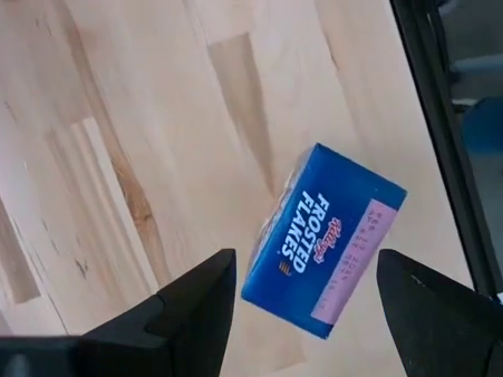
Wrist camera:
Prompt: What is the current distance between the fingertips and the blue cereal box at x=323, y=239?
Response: 39 mm

